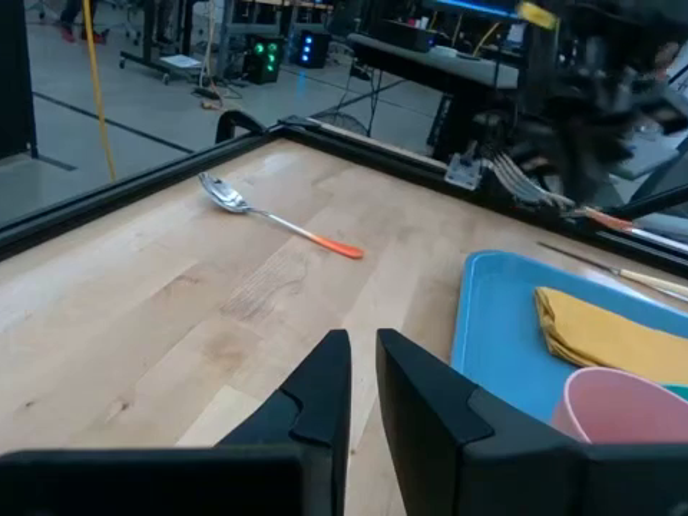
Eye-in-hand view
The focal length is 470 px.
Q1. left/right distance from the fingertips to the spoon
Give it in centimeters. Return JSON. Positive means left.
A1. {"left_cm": 10.8}

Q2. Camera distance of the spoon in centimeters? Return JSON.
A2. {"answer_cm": 51.3}

